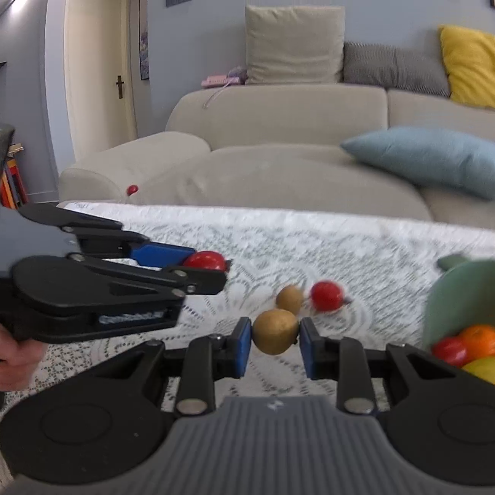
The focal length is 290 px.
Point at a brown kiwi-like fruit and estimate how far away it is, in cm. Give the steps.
Position in the image: (276, 327)
Edges: (275, 308), (275, 355)
Size in the image = 355 - 308 = 47 px
Real size ≈ 2.3 cm
Distance from the camera = focal length * real size / size in the image = 290 * 2.3 / 47 = 14.2 cm
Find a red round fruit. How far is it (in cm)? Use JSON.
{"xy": [450, 349], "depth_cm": 15.6}
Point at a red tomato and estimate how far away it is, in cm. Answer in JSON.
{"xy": [208, 260], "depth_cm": 19.2}
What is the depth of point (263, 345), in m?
0.137
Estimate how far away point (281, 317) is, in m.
0.140
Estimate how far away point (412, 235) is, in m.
0.385
